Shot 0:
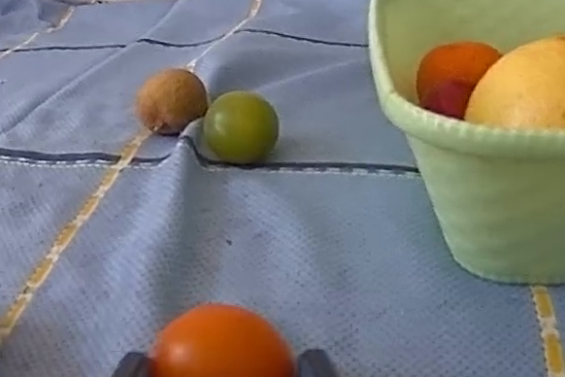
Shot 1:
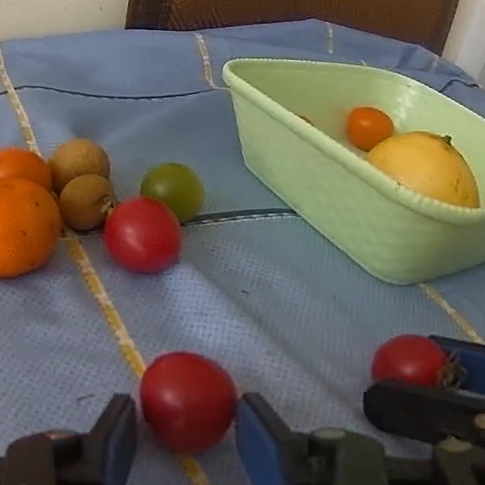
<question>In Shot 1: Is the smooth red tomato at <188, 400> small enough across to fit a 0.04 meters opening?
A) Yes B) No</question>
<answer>A</answer>
